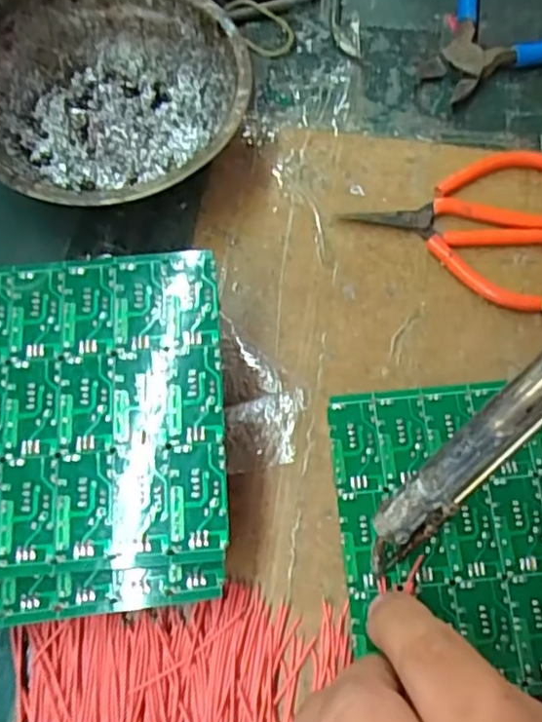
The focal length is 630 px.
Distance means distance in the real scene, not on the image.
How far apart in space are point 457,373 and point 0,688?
8.59 inches

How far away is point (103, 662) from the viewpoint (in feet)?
0.75

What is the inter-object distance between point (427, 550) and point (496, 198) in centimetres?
17.0

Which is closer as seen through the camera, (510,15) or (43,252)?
(43,252)

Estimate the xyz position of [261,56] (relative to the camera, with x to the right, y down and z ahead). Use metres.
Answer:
(-0.004, -0.161, 0.341)

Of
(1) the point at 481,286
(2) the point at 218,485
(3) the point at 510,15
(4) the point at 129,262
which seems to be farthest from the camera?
(3) the point at 510,15

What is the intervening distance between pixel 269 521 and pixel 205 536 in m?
0.04

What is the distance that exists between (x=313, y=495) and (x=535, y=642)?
9.7cm

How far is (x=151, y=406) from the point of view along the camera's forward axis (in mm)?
227

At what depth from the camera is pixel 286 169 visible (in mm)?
312

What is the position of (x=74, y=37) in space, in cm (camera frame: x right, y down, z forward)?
(-9.8, -16.2, 32.8)

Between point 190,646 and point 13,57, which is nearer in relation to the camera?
point 190,646

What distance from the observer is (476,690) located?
15.5 cm

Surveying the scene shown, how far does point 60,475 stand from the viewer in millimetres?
221

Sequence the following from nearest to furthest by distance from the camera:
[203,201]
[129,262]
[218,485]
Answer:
[218,485] < [129,262] < [203,201]

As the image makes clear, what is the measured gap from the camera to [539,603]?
220mm

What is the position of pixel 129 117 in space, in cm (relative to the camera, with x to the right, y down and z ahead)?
(-6.7, -11.5, 30.8)

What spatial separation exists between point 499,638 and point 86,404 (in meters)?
0.17

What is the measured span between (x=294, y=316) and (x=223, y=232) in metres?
0.06

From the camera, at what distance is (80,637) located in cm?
23.4

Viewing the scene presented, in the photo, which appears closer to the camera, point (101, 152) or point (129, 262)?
point (129, 262)

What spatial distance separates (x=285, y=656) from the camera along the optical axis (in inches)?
8.99

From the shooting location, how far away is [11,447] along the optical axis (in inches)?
8.88
